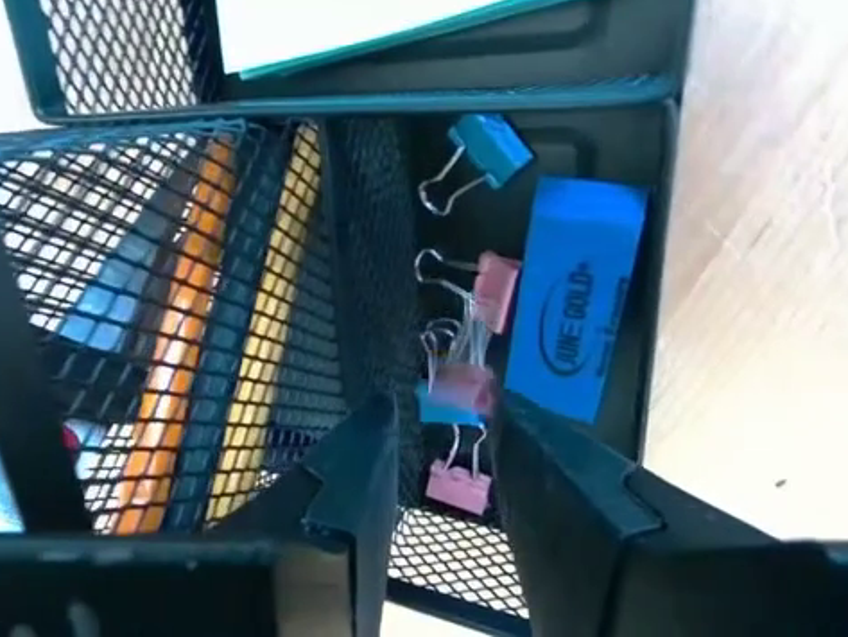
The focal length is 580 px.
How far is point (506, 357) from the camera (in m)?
0.138
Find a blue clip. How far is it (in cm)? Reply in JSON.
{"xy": [484, 137], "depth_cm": 12.2}
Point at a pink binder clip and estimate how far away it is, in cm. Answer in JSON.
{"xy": [456, 485], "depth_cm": 15.5}
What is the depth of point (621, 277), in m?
0.117
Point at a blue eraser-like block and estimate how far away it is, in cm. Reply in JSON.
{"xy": [588, 214], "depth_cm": 11.5}
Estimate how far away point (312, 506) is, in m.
0.064
